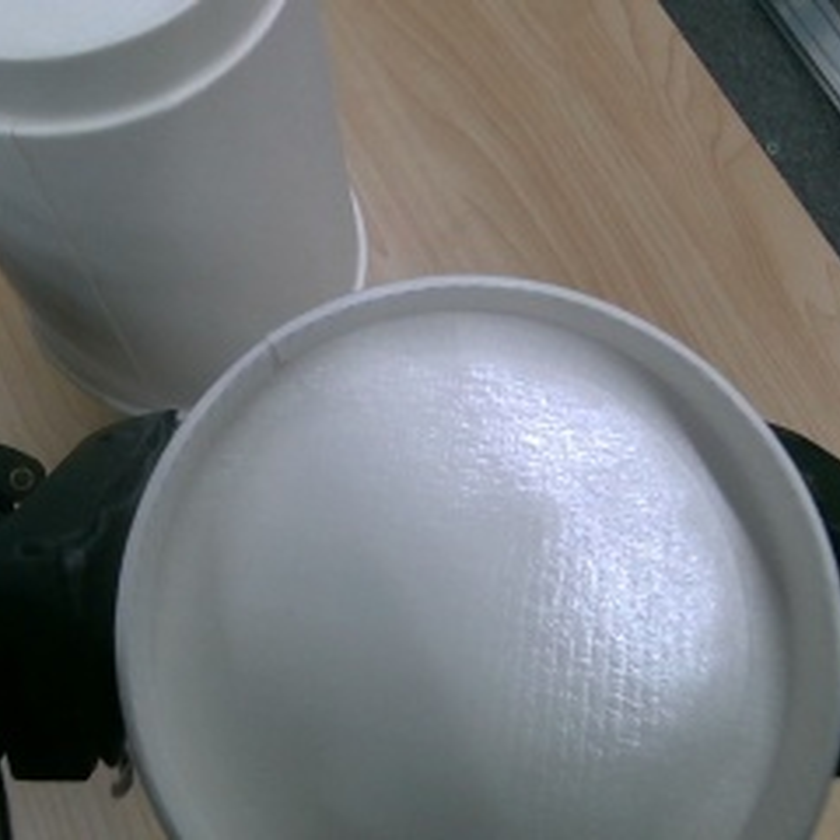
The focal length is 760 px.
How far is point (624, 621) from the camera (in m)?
0.074
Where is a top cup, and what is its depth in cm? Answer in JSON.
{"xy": [481, 568], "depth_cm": 7.6}
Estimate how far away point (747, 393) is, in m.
0.339
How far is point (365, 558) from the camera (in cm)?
7.6
